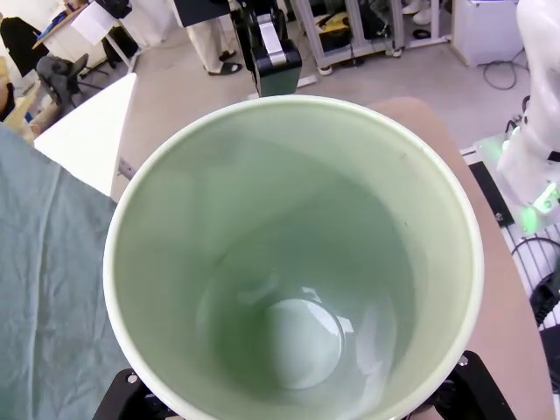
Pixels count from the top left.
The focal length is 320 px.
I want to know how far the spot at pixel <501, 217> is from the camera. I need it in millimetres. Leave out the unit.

519

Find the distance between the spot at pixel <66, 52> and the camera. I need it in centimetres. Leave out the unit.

287.9

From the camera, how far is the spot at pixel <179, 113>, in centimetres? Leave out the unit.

219.9

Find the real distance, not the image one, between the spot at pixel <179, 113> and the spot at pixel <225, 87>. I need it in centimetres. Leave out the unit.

38.6

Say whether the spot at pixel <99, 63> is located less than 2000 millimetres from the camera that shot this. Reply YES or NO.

NO.

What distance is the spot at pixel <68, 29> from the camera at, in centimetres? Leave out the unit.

260.3

